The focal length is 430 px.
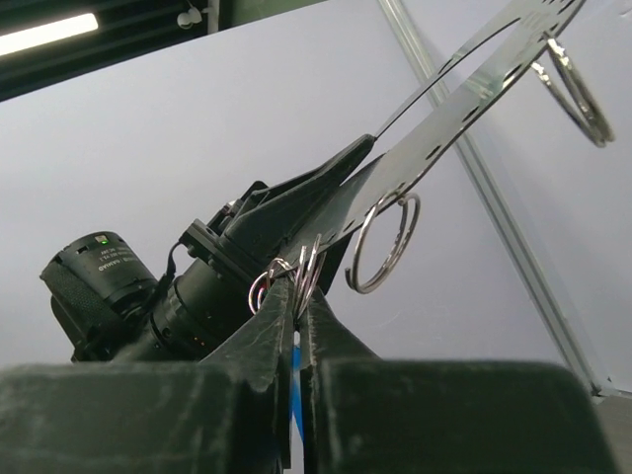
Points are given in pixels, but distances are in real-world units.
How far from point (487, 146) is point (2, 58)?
210.3 cm

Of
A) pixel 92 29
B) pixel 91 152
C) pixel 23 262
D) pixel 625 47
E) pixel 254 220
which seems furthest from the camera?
pixel 92 29

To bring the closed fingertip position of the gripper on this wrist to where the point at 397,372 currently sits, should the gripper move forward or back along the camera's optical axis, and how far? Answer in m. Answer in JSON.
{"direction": "back", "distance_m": 0.115}

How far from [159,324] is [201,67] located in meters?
0.668

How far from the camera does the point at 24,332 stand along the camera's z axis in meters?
0.652

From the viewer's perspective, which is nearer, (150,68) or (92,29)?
(150,68)

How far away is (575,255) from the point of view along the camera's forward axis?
0.765 meters

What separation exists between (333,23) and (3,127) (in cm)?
63.0

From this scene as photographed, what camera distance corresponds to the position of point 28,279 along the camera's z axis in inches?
26.17

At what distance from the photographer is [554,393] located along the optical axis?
33 mm

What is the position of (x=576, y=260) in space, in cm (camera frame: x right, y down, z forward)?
(46.6, 4.2, 76.9)

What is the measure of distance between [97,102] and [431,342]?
741 millimetres

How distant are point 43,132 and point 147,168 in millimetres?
179

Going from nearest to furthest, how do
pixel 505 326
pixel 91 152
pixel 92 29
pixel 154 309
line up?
pixel 154 309 → pixel 91 152 → pixel 505 326 → pixel 92 29

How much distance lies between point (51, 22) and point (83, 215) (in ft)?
5.519

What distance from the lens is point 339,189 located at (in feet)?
0.650

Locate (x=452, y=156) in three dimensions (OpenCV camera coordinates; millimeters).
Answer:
(279, -164, 879)

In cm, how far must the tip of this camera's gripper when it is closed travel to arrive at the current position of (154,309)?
13.5

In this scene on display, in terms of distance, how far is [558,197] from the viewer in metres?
0.751

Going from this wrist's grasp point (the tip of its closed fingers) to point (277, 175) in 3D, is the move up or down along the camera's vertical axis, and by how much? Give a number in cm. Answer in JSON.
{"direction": "up", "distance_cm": 13.2}

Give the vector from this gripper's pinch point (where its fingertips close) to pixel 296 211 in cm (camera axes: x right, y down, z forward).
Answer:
(-0.3, -3.1, 4.9)

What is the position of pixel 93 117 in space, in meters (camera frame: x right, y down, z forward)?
(-0.386, -0.208, 0.729)

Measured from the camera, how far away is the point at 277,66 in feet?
2.687

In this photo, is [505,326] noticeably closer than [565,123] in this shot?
No

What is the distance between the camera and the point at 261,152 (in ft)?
2.569

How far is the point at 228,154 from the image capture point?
0.769m

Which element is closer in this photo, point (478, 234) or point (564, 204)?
point (564, 204)
